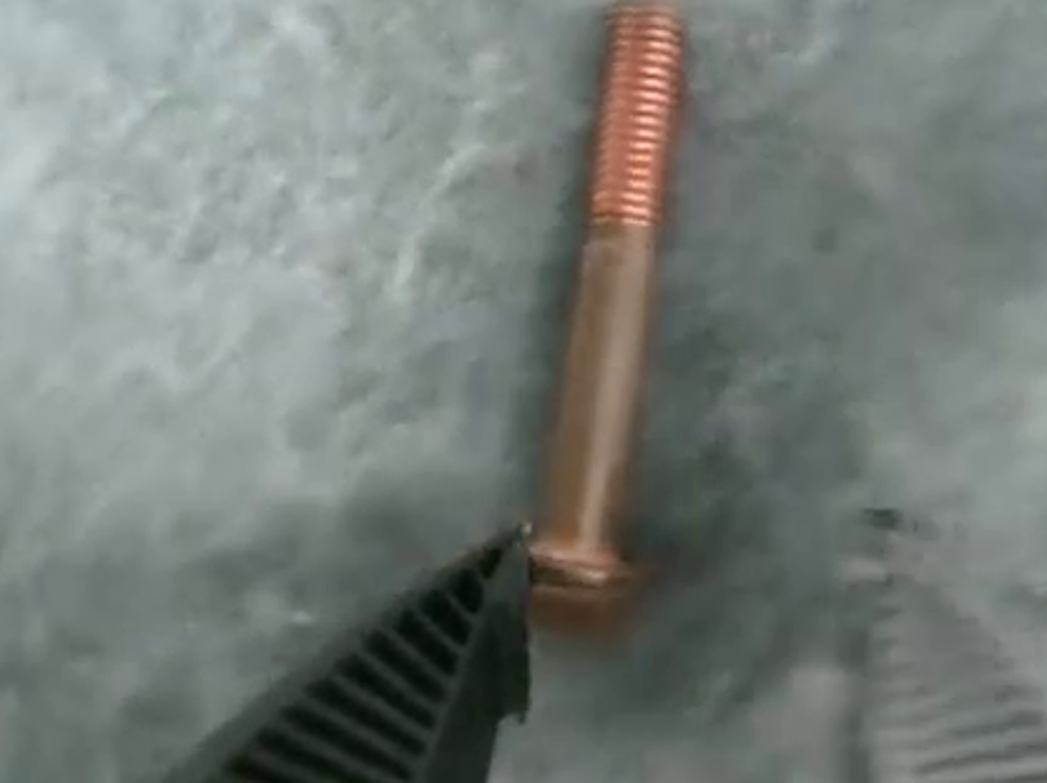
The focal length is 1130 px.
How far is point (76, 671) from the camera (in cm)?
13.9
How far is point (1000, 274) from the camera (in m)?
0.14
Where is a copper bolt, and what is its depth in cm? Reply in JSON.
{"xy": [578, 568], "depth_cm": 12.9}
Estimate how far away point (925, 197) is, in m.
0.14
